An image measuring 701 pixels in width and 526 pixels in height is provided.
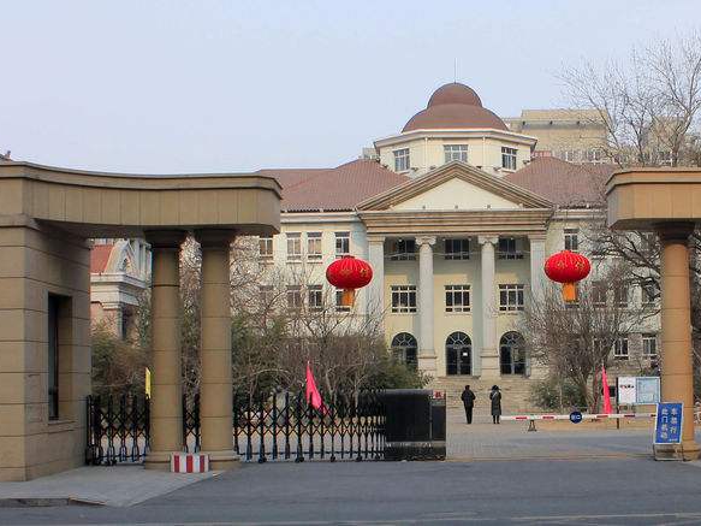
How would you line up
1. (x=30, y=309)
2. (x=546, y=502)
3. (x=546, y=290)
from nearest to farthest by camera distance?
(x=546, y=502) < (x=30, y=309) < (x=546, y=290)

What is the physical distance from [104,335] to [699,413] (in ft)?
84.9

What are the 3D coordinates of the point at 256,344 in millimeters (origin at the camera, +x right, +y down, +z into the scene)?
(-3797, 3329, 58110)

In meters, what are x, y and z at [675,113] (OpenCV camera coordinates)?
(11.16, -5.14, 48.05)

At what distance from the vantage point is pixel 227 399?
25.0m

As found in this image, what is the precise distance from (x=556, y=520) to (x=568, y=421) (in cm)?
3087

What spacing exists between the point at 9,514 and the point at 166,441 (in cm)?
650

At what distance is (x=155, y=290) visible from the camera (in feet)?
82.2

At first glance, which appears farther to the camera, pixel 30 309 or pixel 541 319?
pixel 541 319

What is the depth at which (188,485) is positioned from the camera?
71.1 feet

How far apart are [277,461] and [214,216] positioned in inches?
202

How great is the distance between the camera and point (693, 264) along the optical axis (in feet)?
160

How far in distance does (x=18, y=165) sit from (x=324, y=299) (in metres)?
40.4

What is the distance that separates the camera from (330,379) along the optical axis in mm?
60289

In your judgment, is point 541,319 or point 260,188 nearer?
point 260,188

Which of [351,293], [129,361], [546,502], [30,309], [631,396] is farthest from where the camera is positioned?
[129,361]

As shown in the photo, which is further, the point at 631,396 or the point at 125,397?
the point at 631,396

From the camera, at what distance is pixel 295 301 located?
64777mm

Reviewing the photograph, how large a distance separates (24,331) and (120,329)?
2086 inches

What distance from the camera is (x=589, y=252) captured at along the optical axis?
54.1 metres

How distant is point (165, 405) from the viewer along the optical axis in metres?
24.8

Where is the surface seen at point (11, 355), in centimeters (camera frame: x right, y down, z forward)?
(-530, 145, 2268)

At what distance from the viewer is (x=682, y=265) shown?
80.5 feet
